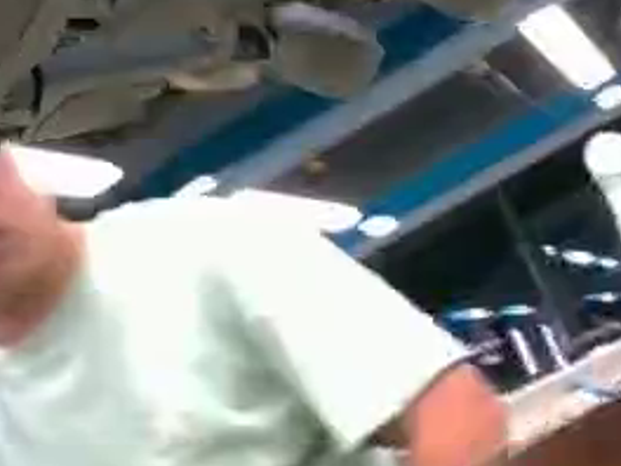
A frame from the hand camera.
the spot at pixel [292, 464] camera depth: 91.8 cm
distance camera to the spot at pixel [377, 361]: 84.3 cm
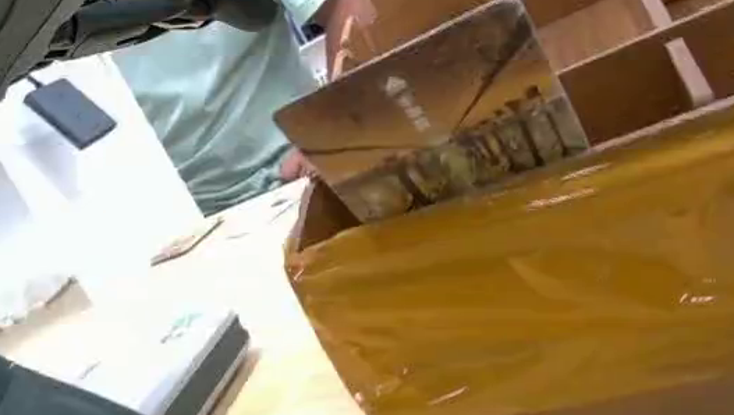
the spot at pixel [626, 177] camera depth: 12.0 cm
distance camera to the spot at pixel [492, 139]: 12.6 cm
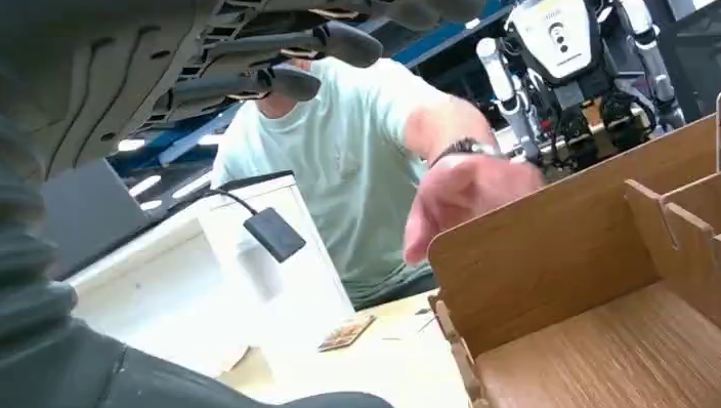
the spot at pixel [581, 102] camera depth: 213.1 cm
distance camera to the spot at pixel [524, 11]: 215.6 cm
